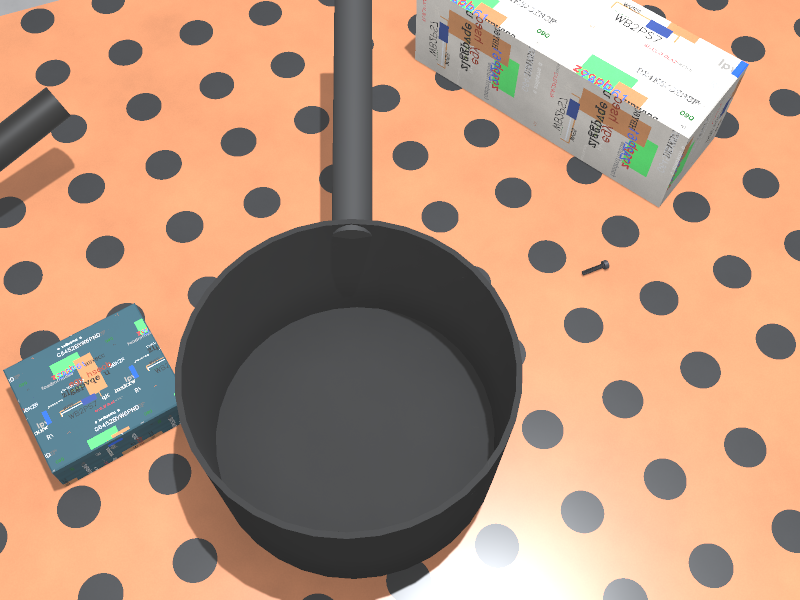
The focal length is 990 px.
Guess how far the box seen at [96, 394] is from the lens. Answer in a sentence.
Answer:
Measured from the camera, the box seen at [96, 394] is 21.7 inches away.
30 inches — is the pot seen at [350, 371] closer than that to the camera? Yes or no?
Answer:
yes
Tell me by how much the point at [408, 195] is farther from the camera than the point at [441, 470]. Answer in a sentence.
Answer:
Seen from the camera, the point at [408, 195] lies further off than the point at [441, 470] by about 3.6 inches.
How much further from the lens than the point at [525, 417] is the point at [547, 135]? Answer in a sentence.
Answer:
Behind the point at [525, 417], at a greater camera distance, sits the point at [547, 135], by 3.5 inches.
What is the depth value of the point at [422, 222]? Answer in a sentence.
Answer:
From the viewpoint of this photo, the point at [422, 222] is 25.0 inches away.
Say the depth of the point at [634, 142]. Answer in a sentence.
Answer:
The camera sees the point at [634, 142] at a depth of 24.0 inches.
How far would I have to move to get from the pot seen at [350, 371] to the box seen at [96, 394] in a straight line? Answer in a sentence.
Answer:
The direct distance between the pot seen at [350, 371] and the box seen at [96, 394] works out to 5.7 inches.
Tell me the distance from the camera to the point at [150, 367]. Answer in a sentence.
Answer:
The range from the camera to the point at [150, 367] is 22.0 inches.
